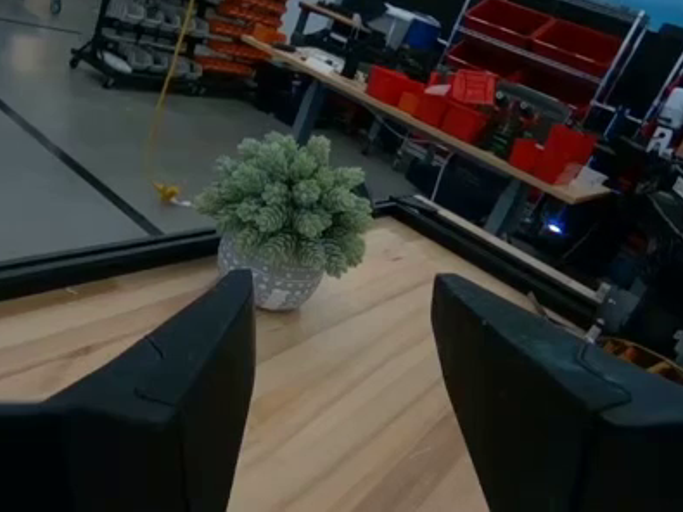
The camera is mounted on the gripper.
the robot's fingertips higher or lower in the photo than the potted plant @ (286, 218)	lower
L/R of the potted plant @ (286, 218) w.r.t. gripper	left
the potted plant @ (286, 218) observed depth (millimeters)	425
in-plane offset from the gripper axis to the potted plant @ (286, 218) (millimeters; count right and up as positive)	[-24, -99]
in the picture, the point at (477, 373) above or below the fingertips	below
